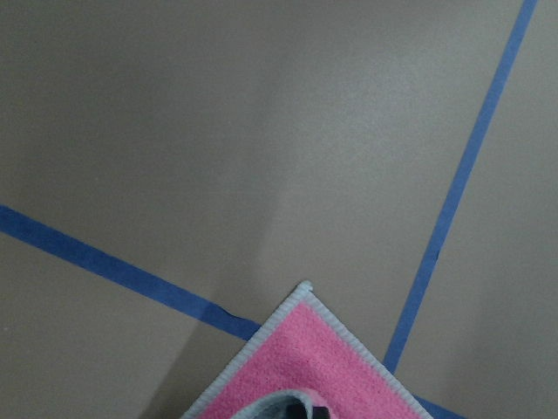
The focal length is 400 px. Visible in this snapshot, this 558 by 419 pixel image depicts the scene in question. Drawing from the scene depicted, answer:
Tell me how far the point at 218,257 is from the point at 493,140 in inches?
7.54

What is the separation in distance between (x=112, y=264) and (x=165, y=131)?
0.221 ft

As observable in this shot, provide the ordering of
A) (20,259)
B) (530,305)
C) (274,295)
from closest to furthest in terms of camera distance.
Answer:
(20,259), (274,295), (530,305)

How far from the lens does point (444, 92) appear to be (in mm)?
249

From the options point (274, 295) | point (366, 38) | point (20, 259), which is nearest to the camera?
point (20, 259)

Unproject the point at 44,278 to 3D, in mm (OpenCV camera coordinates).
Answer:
(-104, 30, 178)

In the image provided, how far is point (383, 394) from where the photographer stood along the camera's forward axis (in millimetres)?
229

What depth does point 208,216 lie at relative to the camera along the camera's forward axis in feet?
0.662

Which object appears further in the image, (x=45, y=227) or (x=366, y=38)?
(x=366, y=38)

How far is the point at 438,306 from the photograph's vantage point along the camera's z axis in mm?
244

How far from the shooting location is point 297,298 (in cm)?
21.5

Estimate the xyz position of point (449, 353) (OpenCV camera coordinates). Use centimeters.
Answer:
(10.4, 8.6, 24.6)

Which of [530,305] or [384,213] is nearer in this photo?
[384,213]

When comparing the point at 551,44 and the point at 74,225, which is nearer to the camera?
the point at 74,225

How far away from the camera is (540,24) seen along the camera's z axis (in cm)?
27.7

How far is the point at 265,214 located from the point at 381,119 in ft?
0.293

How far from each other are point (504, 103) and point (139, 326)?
0.847ft

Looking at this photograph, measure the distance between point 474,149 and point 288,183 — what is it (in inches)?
5.03

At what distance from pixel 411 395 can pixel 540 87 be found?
0.221 metres

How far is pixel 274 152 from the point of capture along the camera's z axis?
0.214 meters

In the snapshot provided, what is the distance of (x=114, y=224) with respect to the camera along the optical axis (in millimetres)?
188

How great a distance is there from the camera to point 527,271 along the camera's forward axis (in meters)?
0.267

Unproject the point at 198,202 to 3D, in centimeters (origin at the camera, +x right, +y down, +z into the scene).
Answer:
(-4.0, -0.4, 20.0)
